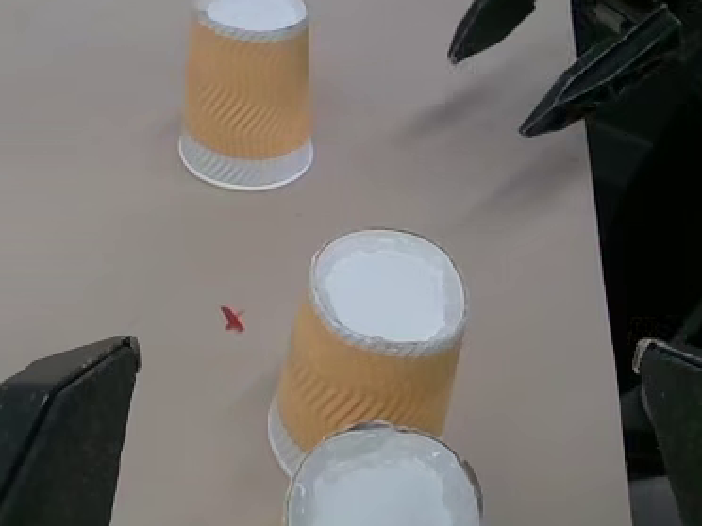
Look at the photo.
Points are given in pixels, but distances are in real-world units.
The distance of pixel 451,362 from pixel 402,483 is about 6.2 cm.
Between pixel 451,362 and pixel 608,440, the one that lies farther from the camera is pixel 608,440.
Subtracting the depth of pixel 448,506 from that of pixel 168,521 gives 7.4 cm.
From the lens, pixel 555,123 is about 36.9 cm away.
